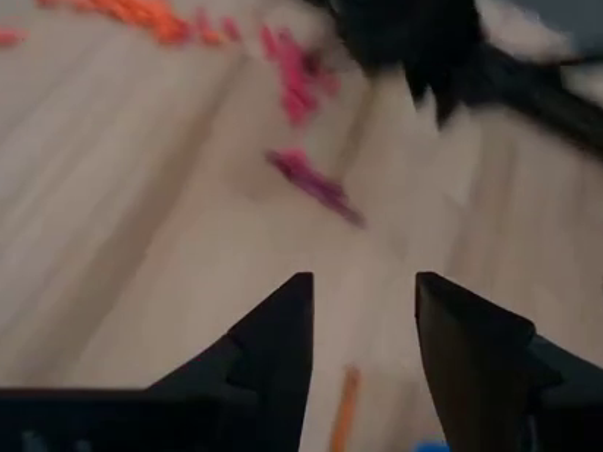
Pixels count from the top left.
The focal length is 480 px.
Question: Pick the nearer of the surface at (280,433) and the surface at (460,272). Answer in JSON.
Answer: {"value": "surface at (280,433)"}

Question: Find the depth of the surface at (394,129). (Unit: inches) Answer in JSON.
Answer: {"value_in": 19.6}

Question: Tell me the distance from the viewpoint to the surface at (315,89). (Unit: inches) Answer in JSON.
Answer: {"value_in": 19.2}

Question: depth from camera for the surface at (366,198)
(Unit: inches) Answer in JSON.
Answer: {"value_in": 17.8}

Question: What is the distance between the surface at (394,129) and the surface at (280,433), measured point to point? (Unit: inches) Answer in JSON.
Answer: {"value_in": 18.2}

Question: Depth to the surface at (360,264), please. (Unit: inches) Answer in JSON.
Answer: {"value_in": 16.7}

